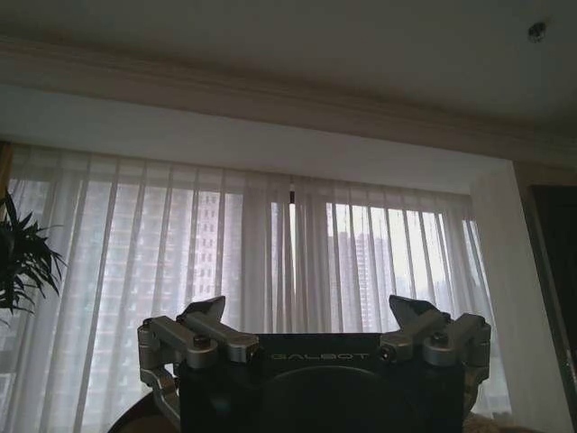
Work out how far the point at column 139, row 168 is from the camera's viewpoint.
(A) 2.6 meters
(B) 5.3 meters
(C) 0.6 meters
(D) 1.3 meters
A
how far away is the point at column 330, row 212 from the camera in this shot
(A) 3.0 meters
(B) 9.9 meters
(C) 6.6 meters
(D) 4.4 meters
A
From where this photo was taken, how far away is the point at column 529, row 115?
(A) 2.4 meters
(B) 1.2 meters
A
